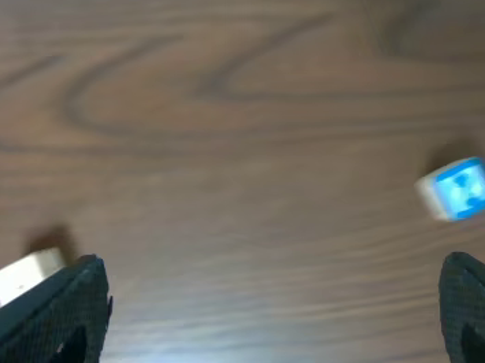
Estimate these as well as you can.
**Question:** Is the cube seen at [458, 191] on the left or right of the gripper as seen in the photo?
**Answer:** I'd say right.

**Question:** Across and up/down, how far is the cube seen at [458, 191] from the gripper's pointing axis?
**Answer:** Move the gripper 11.7 cm to the right and 8.0 cm down.

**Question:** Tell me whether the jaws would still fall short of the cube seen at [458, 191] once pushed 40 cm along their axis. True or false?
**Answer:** false

